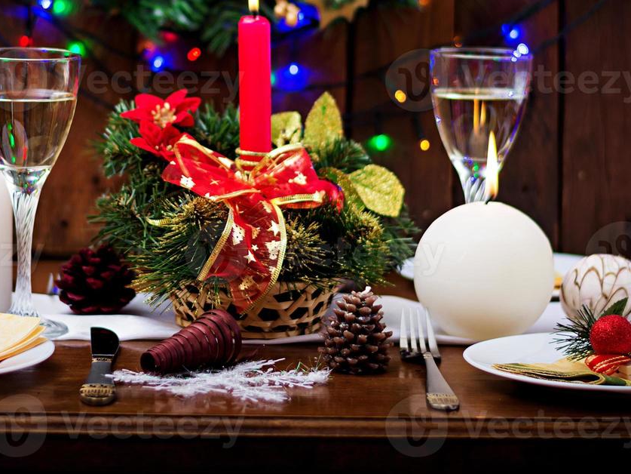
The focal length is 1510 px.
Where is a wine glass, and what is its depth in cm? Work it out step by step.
Location: (26, 137)
Endpoints: (23, 48), (46, 337)
Span in pixels = sqrt((46 - 23)^2 + (337 - 48)^2) = 290 px
True span: about 21.2 cm
Depth = focal length * true span / span in pixels = 1510 * 21.2 / 290 = 110.4 cm
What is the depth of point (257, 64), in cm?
111.6
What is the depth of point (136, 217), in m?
1.188
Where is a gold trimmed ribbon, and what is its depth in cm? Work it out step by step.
Location: (251, 210)
Endpoints: (244, 164), (261, 301)
Span in pixels = sqrt((261 - 244)^2 + (301 - 164)^2) = 138 px
True span: about 10.1 cm
Depth = focal length * true span / span in pixels = 1510 * 10.1 / 138 = 110.5 cm
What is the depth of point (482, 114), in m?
1.199
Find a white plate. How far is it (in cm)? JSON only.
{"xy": [549, 353], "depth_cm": 106.7}
